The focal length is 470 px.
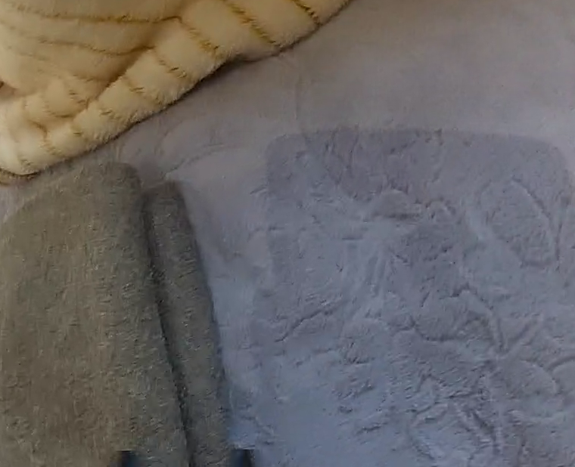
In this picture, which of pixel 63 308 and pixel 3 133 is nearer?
pixel 63 308

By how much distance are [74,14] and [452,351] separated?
179 millimetres

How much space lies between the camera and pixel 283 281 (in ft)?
0.520

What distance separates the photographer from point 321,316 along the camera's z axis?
0.148 metres

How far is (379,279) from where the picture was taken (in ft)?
0.468

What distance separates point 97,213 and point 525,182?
15.3 cm

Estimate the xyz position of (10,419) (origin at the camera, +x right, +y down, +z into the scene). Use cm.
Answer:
(-11.9, 7.8, 16.3)

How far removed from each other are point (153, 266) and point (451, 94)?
125 millimetres

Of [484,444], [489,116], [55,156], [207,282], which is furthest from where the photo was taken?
[55,156]

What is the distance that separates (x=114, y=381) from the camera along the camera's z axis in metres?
0.144

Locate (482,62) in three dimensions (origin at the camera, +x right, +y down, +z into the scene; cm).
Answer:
(6.9, -6.2, 14.5)

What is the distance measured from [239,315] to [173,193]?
0.203 ft

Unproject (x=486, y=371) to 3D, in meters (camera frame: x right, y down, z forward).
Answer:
(0.057, 0.034, 0.117)

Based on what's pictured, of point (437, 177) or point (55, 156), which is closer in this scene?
point (437, 177)

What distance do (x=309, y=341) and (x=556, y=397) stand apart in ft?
0.262

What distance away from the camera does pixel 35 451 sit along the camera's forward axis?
15.2cm

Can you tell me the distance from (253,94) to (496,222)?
110 mm

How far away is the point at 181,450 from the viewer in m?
0.135

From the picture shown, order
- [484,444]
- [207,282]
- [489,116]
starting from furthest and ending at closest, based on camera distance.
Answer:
[207,282]
[489,116]
[484,444]

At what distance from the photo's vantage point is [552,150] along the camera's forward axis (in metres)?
0.126

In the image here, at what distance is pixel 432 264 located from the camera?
0.135 m

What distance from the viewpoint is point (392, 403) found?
0.417ft

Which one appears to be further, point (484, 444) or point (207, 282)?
point (207, 282)
